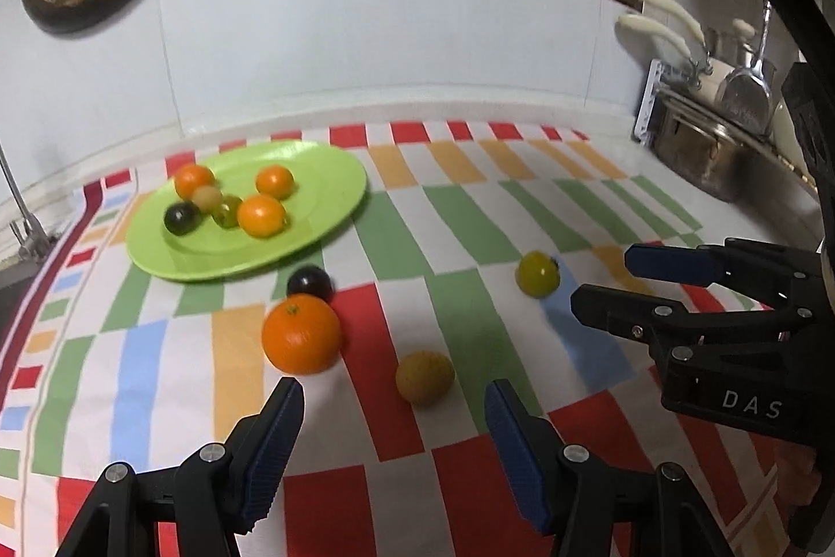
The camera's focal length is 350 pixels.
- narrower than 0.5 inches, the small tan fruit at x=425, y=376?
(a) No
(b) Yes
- (a) No
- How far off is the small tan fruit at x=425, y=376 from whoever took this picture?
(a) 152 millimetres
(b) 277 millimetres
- (a) 152 millimetres
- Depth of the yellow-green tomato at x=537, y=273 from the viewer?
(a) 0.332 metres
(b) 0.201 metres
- (b) 0.201 metres
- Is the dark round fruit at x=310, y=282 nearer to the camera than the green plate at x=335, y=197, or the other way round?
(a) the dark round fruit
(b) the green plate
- (a) the dark round fruit
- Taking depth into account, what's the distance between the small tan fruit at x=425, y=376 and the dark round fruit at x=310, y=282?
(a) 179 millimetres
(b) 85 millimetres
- (b) 85 millimetres
